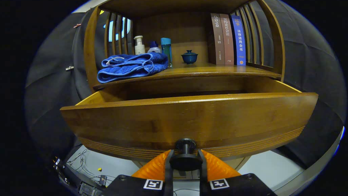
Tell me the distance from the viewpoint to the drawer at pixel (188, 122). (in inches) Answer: The drawer at pixel (188, 122) sits about 5.0in away.
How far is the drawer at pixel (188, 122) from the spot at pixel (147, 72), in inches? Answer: Roughly 6.8in in a straight line.
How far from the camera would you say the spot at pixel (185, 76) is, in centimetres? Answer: Approximately 22.8cm.
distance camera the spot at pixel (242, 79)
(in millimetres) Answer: The camera is 365mm from the spot at pixel (242, 79).
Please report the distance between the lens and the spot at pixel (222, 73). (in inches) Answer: The spot at pixel (222, 73) sits about 8.4in away.
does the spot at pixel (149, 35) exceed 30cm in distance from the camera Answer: Yes.
